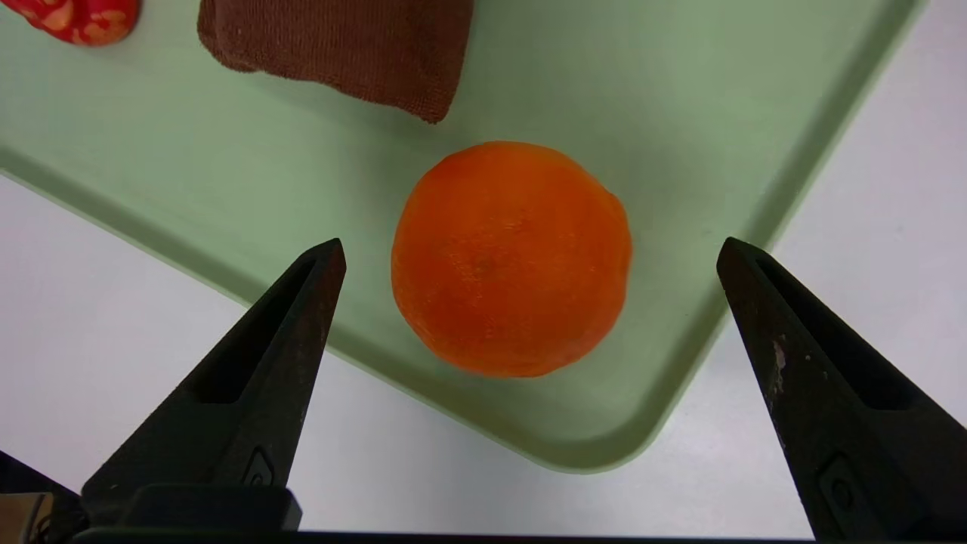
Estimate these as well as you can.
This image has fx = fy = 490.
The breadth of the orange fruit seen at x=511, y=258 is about 7 centimetres.
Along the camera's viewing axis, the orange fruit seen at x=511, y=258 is 12 centimetres out.
